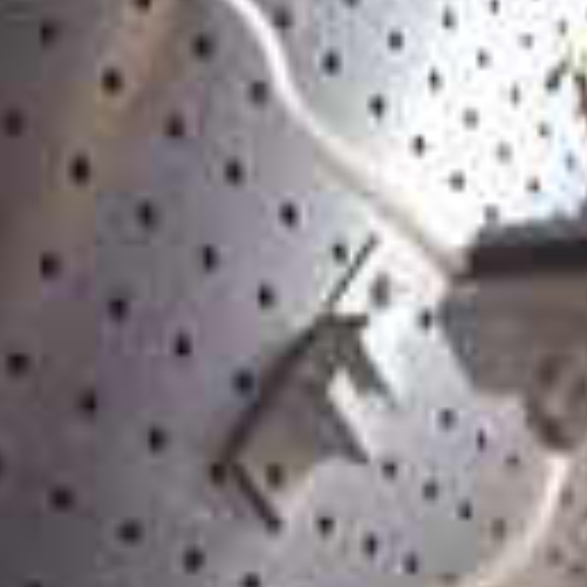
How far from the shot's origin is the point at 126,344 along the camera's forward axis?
0.740ft

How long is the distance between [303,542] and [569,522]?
174mm

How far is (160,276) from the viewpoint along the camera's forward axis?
0.232 metres

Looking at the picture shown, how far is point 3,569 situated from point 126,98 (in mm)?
118

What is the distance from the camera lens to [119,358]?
0.224 meters

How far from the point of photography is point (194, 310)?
239mm

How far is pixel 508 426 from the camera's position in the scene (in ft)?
1.072

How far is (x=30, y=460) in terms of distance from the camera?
20.8 centimetres

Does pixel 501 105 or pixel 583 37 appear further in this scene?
pixel 583 37

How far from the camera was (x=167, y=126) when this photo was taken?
0.238 m

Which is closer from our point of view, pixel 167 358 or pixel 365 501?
pixel 167 358

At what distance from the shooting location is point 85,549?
0.217m

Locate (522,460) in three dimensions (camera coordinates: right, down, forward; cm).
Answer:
(11.1, 6.1, 33.3)

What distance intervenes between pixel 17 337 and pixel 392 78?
0.167 meters

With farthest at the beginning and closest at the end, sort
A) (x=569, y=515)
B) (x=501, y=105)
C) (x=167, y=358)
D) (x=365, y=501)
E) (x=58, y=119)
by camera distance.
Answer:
(x=569, y=515)
(x=501, y=105)
(x=365, y=501)
(x=167, y=358)
(x=58, y=119)

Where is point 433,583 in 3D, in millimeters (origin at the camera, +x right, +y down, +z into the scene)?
(61, 95, 300)

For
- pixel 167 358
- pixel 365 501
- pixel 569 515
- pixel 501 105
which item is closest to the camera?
pixel 167 358

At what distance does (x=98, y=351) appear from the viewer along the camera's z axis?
22.0 centimetres

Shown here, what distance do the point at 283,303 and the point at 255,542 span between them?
65 millimetres

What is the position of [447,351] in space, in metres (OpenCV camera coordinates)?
(0.066, 0.019, 0.303)

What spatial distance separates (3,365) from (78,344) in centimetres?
2.5

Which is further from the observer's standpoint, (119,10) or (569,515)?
(569,515)

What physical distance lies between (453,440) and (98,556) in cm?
15.9
